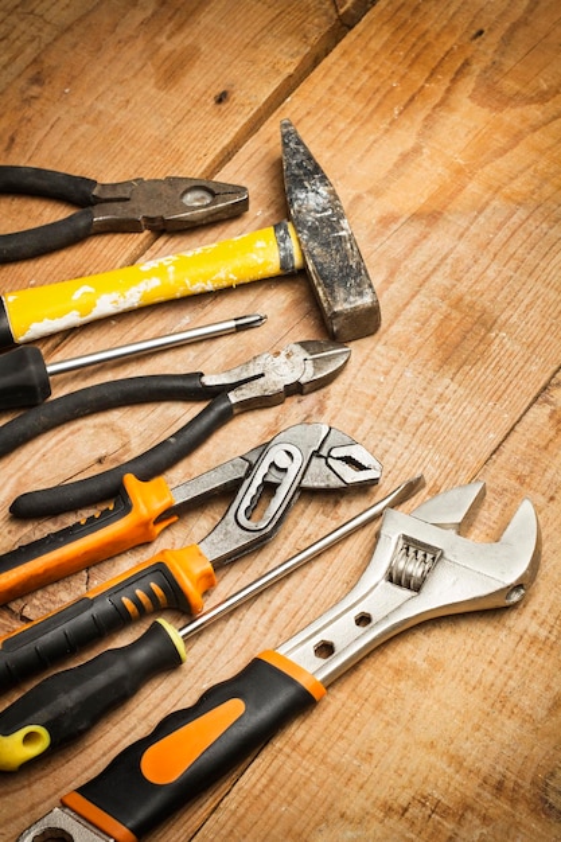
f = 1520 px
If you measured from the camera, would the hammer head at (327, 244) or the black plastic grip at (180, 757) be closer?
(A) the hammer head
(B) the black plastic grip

(B)

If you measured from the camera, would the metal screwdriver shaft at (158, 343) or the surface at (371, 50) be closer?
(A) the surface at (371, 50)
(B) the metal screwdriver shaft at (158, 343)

(B)

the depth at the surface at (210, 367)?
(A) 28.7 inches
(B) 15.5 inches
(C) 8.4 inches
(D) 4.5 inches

(A)

